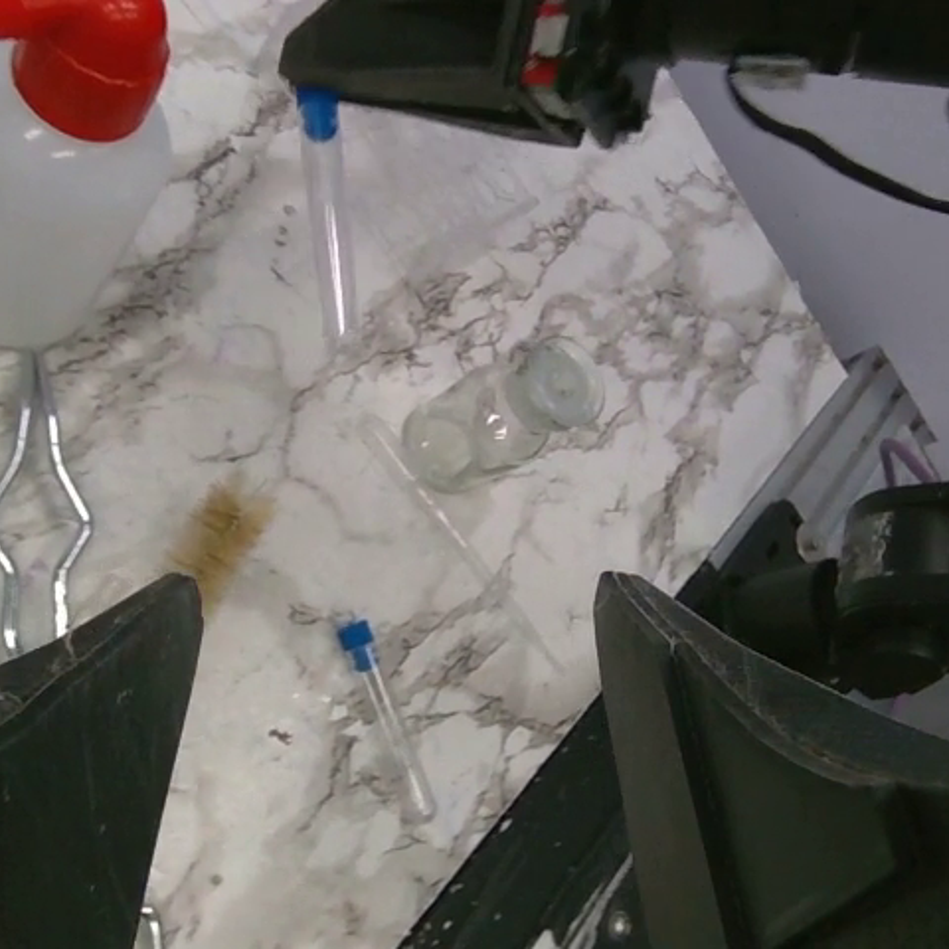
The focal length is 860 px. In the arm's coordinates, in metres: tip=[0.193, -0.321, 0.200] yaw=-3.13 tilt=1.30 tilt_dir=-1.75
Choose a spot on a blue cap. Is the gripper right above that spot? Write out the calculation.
Blue cap: pixel (315, 99)
Going straight down, the gripper lands at: (104, 702)
Offset right in the picture ≈ 0.007 m
Offset up in the picture ≈ 0.168 m
Picture right, in the arm's axes = (cos(yaw), sin(yaw)) = (cos(-3.13), sin(-3.13)) = (-1.000, -0.012)
Picture up, in the arm's axes = (-sin(yaw), cos(yaw)) = (0.012, -1.000)
Move = offset right × picture right + offset up × picture up = 0.007 × (-1.000, -0.012) + 0.168 × (0.012, -1.000) = (-0.005, -0.168) m
New position = tip + move = (0.193, -0.321) + (-0.005, -0.168) = (0.188, -0.489) m
Distance to move = √((-0.005)² + (-0.168)²) = 0.168 m
Lined up (within 0.02 m)? 0.168 ≥ 0.02, so no
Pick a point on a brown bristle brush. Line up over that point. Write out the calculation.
Brown bristle brush: pixel (228, 522)
Going straight down, the gripper lands at: (104, 702)
Offset right in the picture ≈ 0.035 m
Offset up in the picture ≈ 0.069 m
Picture right, in the arm's axes = (cos(yaw), sin(yaw)) = (cos(-3.13), sin(-3.13)) = (-1.000, -0.012)
Picture up, in the arm's axes = (-sin(yaw), cos(yaw)) = (0.012, -1.000)
Move = offset right × picture right + offset up × picture up = 0.035 × (-1.000, -0.012) + 0.069 × (0.012, -1.000) = (-0.034, -0.069) m
New position = tip + move = (0.193, -0.321) + (-0.034, -0.069) = (0.159, -0.390) m
Distance to move = √((-0.034)² + (-0.069)²) = 0.077 m
Lined up before the move (within 0.02 m)? 0.077 ≥ 0.02, so no
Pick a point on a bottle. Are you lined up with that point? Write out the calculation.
Bottle: pixel (479, 430)
Going straight down, the gripper lands at: (104, 702)
Offset right in the picture ≈ 0.119 m
Offset up in the picture ≈ 0.111 m
Picture right, in the arm's axes = (cos(yaw), sin(yaw)) = (cos(-3.13), sin(-3.13)) = (-1.000, -0.012)
Picture up, in the arm's axes = (-sin(yaw), cos(yaw)) = (0.012, -1.000)
Move = offset right × picture right + offset up × picture up = 0.119 × (-1.000, -0.012) + 0.111 × (0.012, -1.000) = (-0.118, -0.112) m
New position = tip + move = (0.193, -0.321) + (-0.118, -0.112) = (0.075, -0.433) m
Distance to move = √((-0.118)² + (-0.112)²) = 0.163 m
Lined up (within 0.02 m)? 0.163 ≥ 0.02, so no
